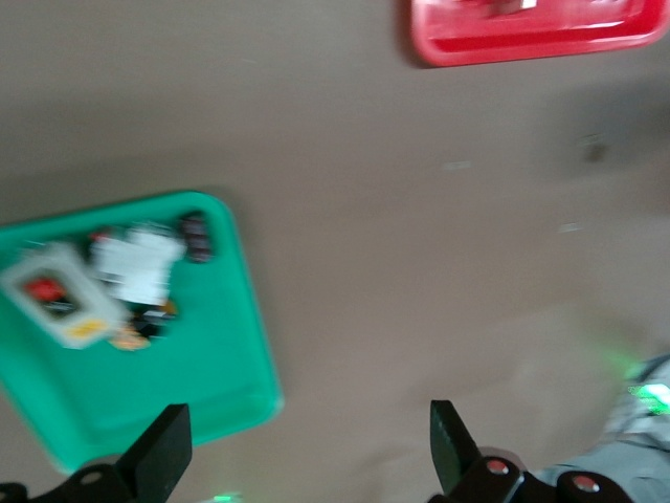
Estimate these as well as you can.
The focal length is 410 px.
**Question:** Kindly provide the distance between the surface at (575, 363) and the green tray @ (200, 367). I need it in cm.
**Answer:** 68.9cm.

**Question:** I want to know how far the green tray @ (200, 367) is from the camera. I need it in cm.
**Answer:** 51.4cm.

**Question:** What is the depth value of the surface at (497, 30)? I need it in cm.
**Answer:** 44.7cm.

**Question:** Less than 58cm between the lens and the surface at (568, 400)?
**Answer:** No.

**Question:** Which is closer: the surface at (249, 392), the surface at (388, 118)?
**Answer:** The surface at (388, 118).

